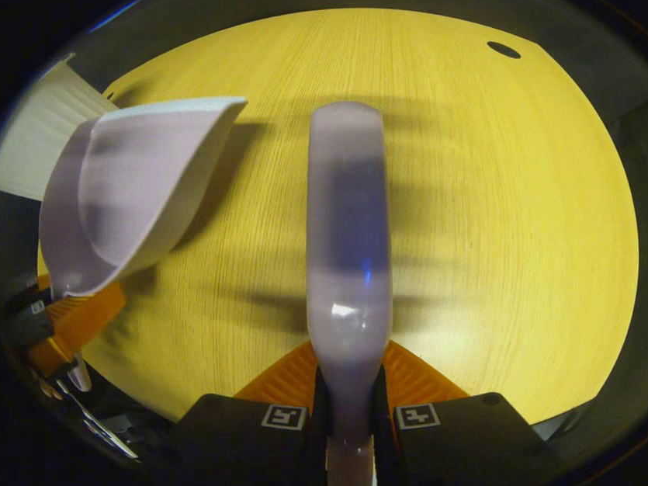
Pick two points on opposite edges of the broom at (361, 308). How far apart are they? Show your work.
Actual size ≈ 3.4 cm
Edge pixels: (307, 308), (391, 308)
Size in the image = 391 - 307 = 84 px
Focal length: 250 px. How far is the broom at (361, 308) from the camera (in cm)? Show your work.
Distance = focal length × actual size / size in the image = 250 × 3.4 / 84 = 10.1 cm
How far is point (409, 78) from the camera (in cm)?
17.2
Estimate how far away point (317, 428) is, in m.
0.061
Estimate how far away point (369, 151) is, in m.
0.102
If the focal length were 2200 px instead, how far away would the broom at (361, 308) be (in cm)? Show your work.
Distance = focal length × actual size / size in the image = 2200 × 3.4 / 84 = 89.0 cm
